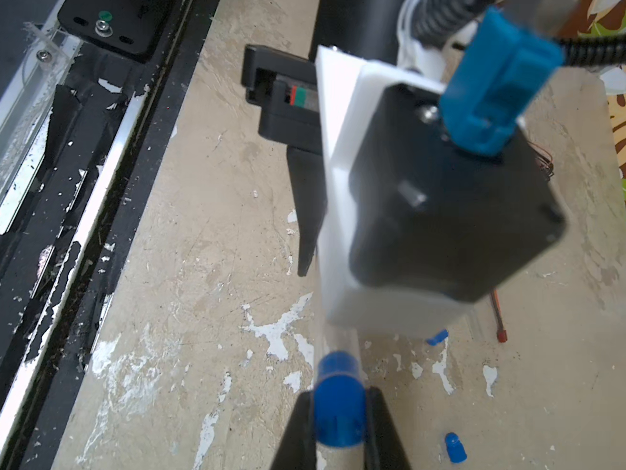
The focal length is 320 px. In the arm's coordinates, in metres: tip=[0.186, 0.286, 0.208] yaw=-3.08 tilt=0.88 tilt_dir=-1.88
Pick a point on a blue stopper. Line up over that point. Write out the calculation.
Blue stopper: pixel (339, 424)
Going straight down, the gripper lands at: (336, 410)
Error right in the picture ≈ -0.004 m
Error up in the picture ≈ -0.002 m
Picture right, in the arm's axes = (cos(yaw), sin(yaw)) = (cos(-3.08), sin(-3.08)) = (-0.998, -0.062)
Picture up, in the arm's axes = (-sin(yaw), cos(yaw)) = (0.062, -0.998)
Move = error right × picture right + error up × picture up = -0.004 × (-0.998, -0.062) + (-0.002) × (0.062, -0.998) = (0.004, 0.002) m
Goal = tip + move = (0.186, 0.286) + (0.004, 0.002) = (0.190, 0.288) m
Length of the move = √(0.004² + 0.002²) = 0.004 m
Lined up to begin with (within 0.02 m)? 0.004 < 0.02, so yes
